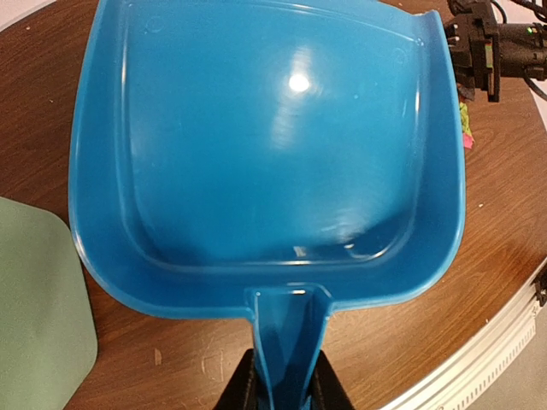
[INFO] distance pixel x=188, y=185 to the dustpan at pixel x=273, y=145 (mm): 29
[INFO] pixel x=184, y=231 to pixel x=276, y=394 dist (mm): 55
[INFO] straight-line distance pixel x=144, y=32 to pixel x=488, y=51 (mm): 267
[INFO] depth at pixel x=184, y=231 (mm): 84
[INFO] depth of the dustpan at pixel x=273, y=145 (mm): 87
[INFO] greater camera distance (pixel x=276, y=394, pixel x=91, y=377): pixel x=91, y=377
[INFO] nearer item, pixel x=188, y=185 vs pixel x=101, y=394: pixel x=188, y=185
